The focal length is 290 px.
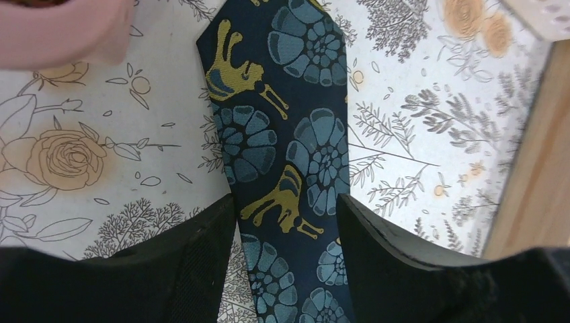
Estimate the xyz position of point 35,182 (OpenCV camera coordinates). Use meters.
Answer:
(-0.105, 0.007, 0.119)

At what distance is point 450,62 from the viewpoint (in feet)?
0.656

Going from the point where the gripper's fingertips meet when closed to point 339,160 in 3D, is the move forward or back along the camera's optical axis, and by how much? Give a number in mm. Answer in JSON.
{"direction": "forward", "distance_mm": 22}

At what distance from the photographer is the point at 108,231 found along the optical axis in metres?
0.132

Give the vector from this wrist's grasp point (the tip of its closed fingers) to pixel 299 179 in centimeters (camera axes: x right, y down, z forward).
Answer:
(0.7, -1.0, 1.2)

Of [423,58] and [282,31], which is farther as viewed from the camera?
[423,58]

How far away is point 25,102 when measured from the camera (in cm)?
11.4

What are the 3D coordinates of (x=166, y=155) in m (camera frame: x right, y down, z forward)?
(-0.058, -0.004, 0.137)

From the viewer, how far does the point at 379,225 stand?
99 millimetres

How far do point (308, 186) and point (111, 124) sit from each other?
10.1cm

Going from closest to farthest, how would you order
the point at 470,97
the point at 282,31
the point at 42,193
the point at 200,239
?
the point at 200,239 → the point at 42,193 → the point at 282,31 → the point at 470,97

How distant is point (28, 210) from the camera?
0.392ft

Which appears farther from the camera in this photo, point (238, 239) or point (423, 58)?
point (423, 58)

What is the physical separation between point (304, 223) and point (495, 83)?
0.186 m

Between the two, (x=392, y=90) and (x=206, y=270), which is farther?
(x=392, y=90)

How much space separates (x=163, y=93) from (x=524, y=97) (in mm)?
276

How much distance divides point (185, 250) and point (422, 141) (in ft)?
0.576

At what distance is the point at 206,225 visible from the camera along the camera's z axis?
0.099m

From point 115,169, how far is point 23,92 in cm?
4.4

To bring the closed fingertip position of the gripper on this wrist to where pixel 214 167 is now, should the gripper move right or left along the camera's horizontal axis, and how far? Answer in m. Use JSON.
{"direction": "left", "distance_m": 0.036}

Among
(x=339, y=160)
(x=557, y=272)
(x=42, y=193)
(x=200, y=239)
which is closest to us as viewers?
(x=557, y=272)

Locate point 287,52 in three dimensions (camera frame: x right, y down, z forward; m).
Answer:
(0.000, -0.058, 0.150)

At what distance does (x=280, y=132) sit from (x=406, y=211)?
0.112 meters

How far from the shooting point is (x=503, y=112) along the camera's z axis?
23.0cm

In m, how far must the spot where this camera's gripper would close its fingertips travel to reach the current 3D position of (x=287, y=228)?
0.023

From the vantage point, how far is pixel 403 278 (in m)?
0.064

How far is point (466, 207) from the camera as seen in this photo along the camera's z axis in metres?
0.228
